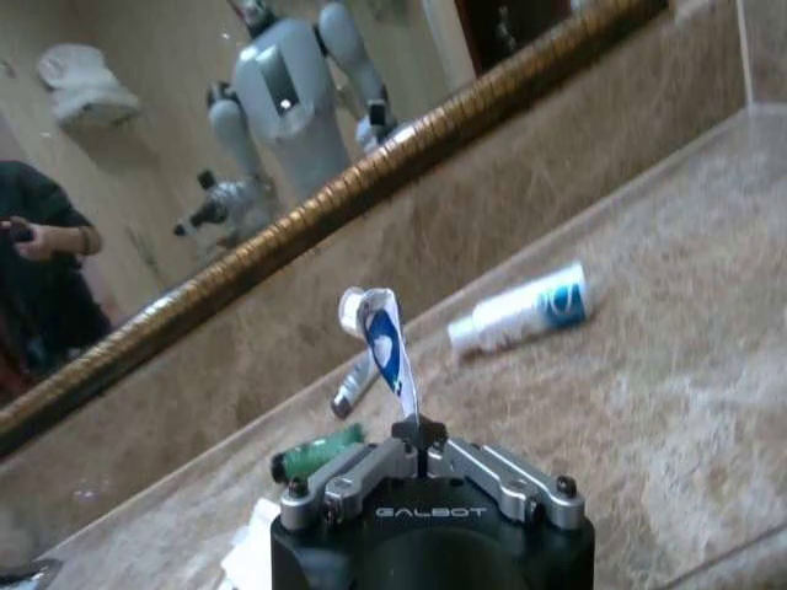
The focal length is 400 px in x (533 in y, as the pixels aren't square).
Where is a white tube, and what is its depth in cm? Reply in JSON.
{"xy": [553, 301], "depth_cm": 37.5}
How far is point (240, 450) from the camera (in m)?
0.545
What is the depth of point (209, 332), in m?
0.549
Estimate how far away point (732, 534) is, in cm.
20.7
